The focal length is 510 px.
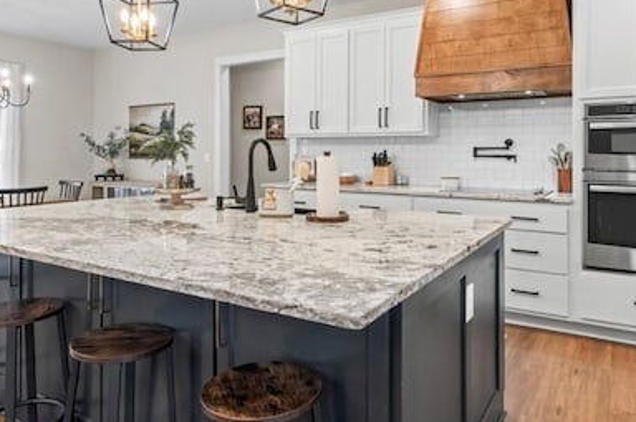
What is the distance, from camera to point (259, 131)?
24.9 ft

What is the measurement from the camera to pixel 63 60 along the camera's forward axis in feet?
23.0

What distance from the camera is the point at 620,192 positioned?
3271 millimetres

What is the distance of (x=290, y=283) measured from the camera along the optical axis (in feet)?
4.19

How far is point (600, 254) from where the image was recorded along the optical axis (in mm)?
3383

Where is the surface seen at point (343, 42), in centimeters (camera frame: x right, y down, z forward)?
(24, -155, 457)

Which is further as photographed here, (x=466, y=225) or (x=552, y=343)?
(x=552, y=343)

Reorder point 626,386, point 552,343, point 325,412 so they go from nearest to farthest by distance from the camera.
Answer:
1. point 325,412
2. point 626,386
3. point 552,343

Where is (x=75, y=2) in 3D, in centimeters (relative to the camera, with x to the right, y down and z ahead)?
(-244, -211, 507)

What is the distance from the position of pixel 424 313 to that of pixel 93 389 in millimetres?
1390

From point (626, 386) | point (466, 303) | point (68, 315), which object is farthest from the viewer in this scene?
point (626, 386)

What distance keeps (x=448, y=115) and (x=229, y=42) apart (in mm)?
2909

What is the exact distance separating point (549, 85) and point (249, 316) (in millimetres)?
2878

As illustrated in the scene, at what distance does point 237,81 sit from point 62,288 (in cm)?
580

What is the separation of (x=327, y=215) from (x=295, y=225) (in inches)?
6.4

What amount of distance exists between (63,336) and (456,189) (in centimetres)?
316

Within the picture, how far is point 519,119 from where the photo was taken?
4137 millimetres

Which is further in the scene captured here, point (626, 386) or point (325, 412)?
point (626, 386)

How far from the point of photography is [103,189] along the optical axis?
708 cm

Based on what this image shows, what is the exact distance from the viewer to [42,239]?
1.92 metres

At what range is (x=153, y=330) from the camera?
1.80 metres

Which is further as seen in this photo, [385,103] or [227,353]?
[385,103]

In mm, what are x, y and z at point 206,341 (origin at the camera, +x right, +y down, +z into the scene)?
(-363, 421, 1750)
